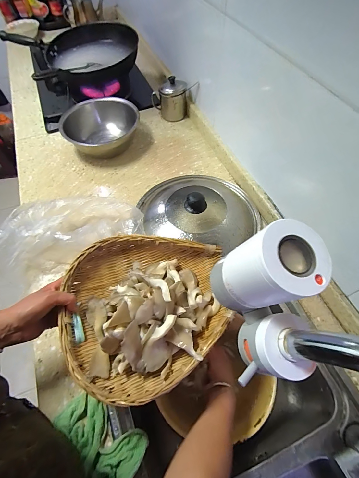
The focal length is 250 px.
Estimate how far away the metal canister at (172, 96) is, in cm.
86.9
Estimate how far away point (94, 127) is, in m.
0.76
